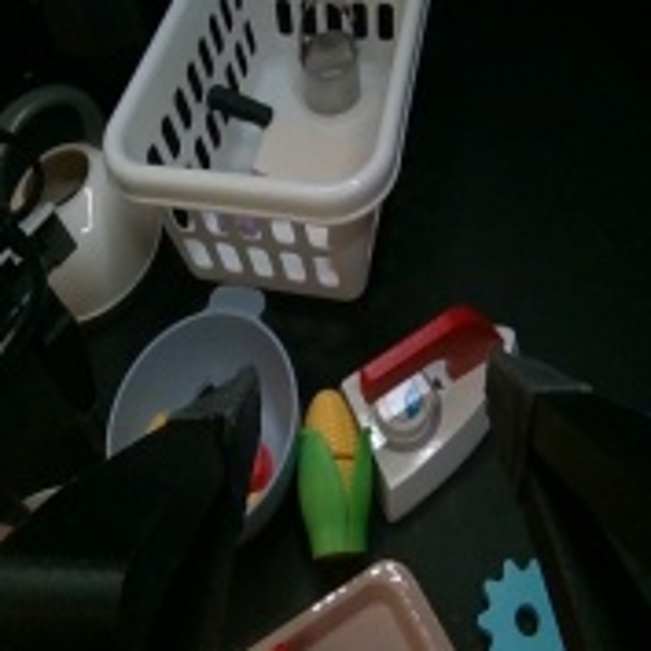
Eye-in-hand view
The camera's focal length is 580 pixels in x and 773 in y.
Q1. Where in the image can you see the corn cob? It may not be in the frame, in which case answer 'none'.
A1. (336, 476)

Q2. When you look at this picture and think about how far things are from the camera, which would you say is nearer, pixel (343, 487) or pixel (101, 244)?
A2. pixel (343, 487)

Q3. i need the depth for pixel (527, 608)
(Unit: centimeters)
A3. 34.1 cm

